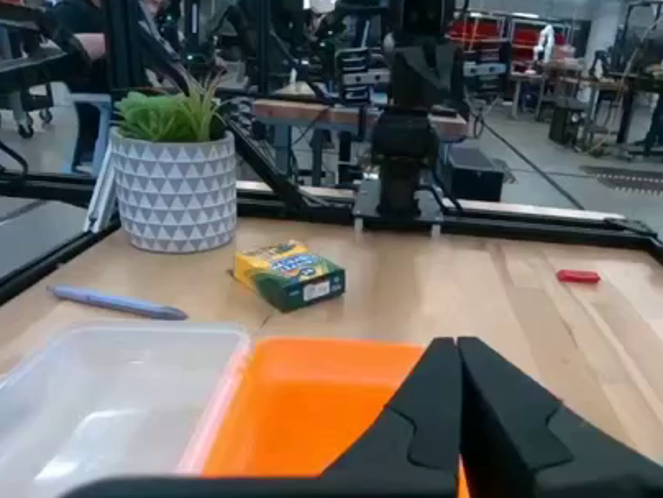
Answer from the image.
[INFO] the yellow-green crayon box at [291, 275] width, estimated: 9.3 cm
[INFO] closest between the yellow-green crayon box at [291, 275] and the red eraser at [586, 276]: the yellow-green crayon box
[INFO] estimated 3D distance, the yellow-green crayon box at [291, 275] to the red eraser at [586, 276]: 35.0 cm
